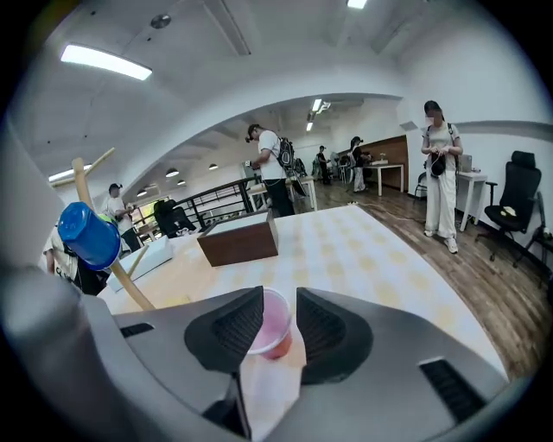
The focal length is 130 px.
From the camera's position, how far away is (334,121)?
4.007 m

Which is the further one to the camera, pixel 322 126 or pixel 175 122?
pixel 322 126

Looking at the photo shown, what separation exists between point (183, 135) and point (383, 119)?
4762 mm

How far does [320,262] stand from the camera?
26.8cm

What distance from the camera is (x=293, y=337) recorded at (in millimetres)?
142

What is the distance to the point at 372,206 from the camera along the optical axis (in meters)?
2.390

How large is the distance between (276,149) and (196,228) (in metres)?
1.793

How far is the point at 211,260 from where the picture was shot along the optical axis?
0.336 metres

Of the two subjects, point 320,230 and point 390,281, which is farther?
point 320,230

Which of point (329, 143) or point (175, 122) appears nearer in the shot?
point (175, 122)

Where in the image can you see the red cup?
(270, 326)

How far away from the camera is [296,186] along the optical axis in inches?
65.75

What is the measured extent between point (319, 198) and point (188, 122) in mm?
3771

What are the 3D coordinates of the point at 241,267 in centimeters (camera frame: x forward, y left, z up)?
(31.7, 9.8, -11.2)

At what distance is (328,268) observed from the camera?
24.5 cm

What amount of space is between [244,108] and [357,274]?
289.9 cm

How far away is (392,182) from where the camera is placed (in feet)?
9.713

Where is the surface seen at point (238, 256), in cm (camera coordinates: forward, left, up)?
(33.0, 11.0, -8.8)
